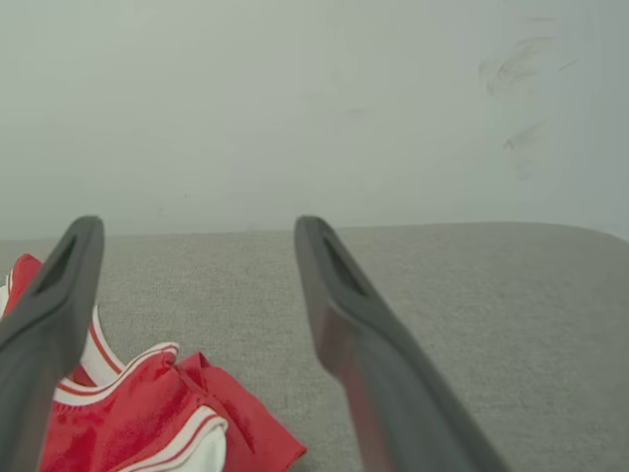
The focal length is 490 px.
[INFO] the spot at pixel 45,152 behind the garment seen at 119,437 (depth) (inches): 15.7
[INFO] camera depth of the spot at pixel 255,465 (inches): 8.5
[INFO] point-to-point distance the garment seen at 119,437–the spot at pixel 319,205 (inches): 20.1
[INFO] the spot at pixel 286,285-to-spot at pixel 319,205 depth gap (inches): 12.0
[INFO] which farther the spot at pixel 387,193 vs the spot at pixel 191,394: spot at pixel 387,193
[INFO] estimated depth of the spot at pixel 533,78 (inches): 25.4
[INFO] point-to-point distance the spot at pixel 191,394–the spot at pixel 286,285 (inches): 6.8
